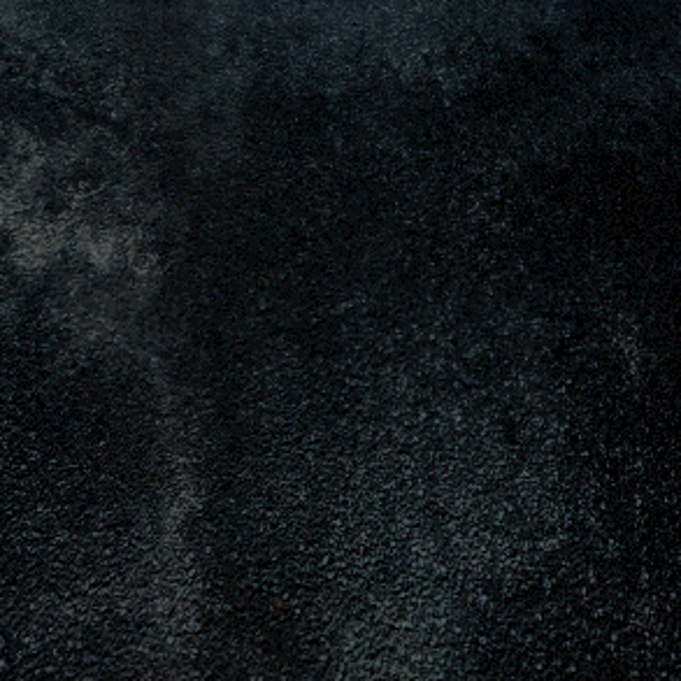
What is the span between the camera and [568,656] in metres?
1.57

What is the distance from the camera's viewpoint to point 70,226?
240 cm

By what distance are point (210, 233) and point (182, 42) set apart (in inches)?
44.0

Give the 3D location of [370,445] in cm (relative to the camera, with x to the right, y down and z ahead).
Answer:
(9, 26, 190)

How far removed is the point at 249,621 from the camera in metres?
1.66

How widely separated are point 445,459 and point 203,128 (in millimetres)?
1528

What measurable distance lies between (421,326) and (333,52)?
1473mm

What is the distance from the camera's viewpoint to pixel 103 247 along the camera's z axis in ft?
7.68

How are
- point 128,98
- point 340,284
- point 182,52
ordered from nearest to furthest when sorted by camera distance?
1. point 340,284
2. point 128,98
3. point 182,52

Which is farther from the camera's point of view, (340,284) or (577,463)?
(340,284)

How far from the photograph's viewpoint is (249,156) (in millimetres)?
2604

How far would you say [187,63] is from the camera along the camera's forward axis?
116 inches

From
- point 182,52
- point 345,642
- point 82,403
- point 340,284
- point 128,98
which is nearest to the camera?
point 345,642

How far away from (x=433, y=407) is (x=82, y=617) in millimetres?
907

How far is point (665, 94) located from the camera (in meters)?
2.87

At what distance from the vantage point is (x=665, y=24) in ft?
10.6

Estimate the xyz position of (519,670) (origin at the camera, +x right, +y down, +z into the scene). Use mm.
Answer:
(383, 686, 1564)

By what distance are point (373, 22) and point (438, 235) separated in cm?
135

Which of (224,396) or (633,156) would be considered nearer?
(224,396)

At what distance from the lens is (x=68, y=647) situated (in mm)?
1646

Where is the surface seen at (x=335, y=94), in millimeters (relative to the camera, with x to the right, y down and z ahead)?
(-4, -955, 2841)

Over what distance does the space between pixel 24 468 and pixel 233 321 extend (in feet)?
2.01

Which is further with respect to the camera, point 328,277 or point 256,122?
point 256,122
